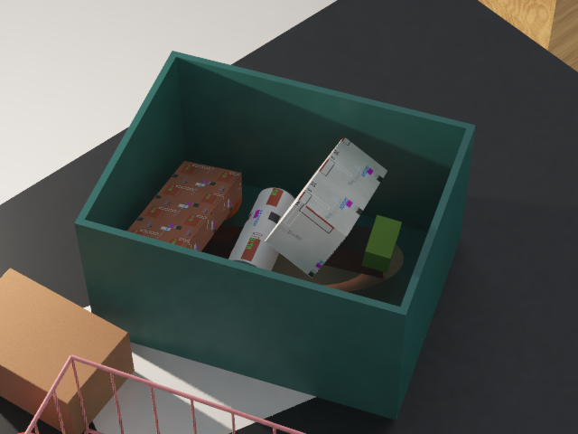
Query: The block @ [381, 243] — depth? (Unit: metres)
Result: approx. 1.77 m
Query: Less than 3 m from the camera: is that where the box @ [327, 207] is? Reply YES or NO.
Result: YES
Query: depth from camera for the surface at [163, 263]
(Unit: metres)
Result: approx. 1.71 m
Query: I need to know: is the surface at [441, 214] over 3.2 m from the camera? Reply YES or NO.
Result: NO
Query: The box @ [327, 207] from the block @ [381, 243], distance? (Unit: metres)
Result: approx. 0.10 m
Query: From this vantage point, how far off is the surface at [313, 221]? (Unit: metres)
Result: approx. 1.68 m
Query: Depth of the surface at [344, 253] from the viewer? (Unit: metres)
Result: approx. 1.81 m
